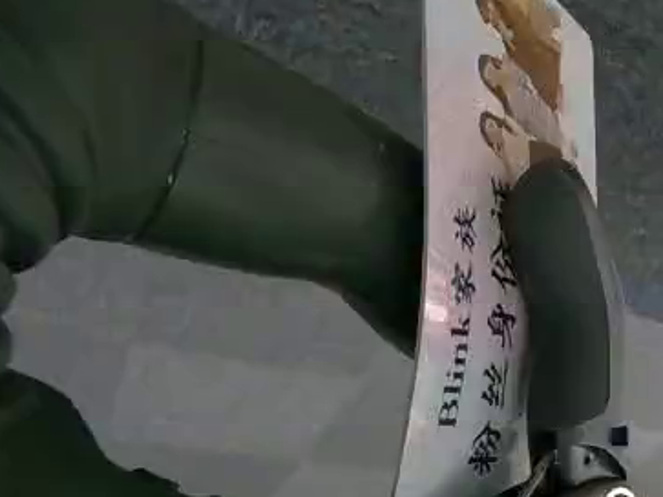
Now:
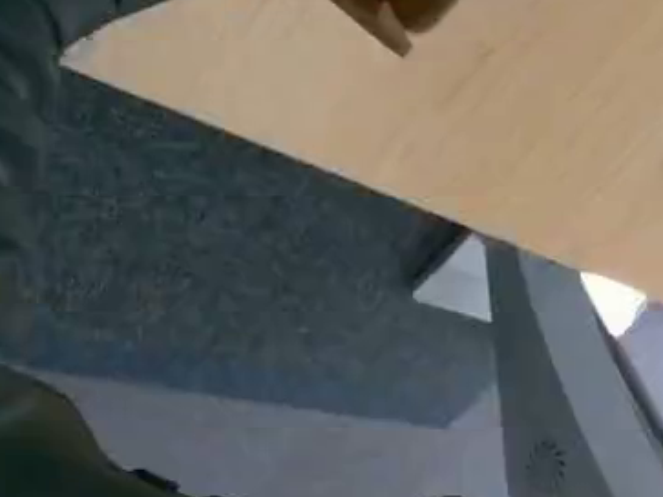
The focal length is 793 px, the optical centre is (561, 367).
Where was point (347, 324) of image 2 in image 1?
out of view
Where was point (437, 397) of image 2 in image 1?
out of view
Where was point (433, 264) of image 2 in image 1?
out of view
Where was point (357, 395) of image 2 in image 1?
out of view
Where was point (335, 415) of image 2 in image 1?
[655, 321]
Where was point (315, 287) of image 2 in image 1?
[661, 188]
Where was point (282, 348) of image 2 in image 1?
[617, 248]
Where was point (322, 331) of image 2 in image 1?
[659, 234]
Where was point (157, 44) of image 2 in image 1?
out of view
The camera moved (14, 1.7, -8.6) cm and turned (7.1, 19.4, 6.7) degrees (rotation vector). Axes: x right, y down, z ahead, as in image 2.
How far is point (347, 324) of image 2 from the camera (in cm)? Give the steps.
Match in image 1: out of view, so can't triangulate
Depth ~ 169.2 cm
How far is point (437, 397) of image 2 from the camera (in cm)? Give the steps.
Match in image 1: out of view, so can't triangulate
Depth ~ 204.6 cm
